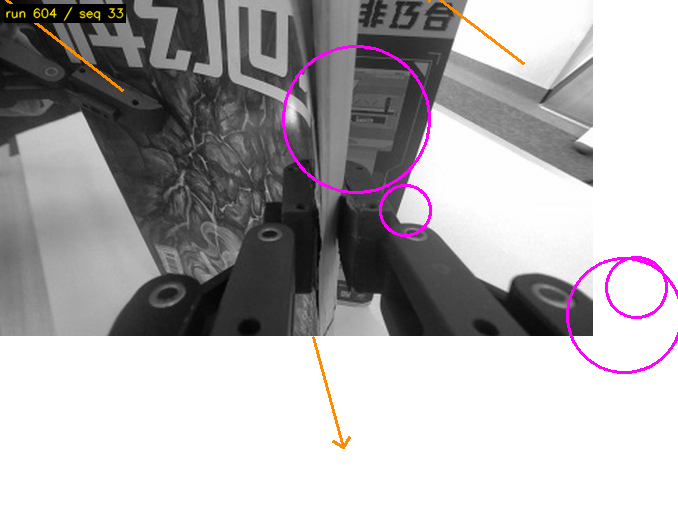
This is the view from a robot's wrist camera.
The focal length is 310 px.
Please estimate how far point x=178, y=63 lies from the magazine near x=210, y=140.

42 mm.

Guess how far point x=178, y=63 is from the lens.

141 mm.

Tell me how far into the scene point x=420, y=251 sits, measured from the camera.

64 mm.

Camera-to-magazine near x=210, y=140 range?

163 mm.

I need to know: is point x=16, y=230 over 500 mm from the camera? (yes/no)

No.

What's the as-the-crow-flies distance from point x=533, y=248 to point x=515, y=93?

1636 mm.

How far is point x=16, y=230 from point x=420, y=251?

418 mm.

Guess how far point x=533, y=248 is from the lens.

297 mm.

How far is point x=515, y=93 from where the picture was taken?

1573 mm.

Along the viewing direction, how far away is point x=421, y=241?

67 mm.

